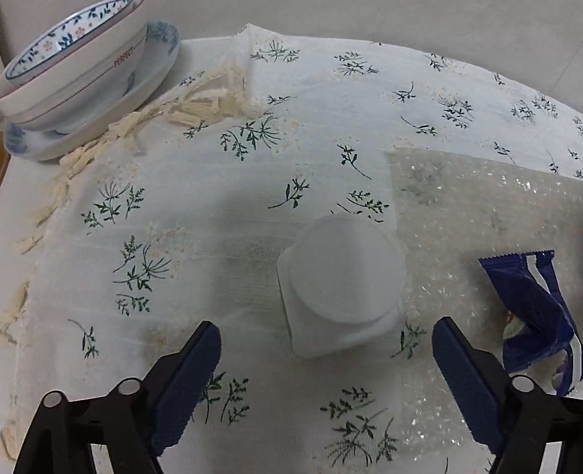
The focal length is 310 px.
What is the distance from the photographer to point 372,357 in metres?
0.138

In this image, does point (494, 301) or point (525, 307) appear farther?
point (494, 301)

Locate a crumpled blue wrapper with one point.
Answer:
(540, 313)

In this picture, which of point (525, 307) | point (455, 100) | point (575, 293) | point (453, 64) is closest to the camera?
point (525, 307)

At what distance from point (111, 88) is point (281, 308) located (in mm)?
203

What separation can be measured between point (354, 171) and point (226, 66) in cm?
11.8

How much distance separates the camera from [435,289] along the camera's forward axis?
0.154 meters

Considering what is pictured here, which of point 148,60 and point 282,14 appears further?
point 282,14

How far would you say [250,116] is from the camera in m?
0.204

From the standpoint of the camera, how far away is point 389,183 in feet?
0.606

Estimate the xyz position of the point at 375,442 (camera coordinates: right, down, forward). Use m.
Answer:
(0.038, 0.099, 0.119)

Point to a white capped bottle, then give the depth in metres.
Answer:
(341, 283), 0.088 metres

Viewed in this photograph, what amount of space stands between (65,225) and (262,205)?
0.437ft

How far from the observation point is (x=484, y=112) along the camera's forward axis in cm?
22.9

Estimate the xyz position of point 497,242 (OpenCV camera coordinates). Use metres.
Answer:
(0.134, 0.003, 0.167)

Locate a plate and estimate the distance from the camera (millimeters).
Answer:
(148,74), 201 millimeters

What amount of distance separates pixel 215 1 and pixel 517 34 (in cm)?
32.0

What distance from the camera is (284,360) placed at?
0.138 m

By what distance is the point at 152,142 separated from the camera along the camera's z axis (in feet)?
0.637

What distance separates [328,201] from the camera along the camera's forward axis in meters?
0.178
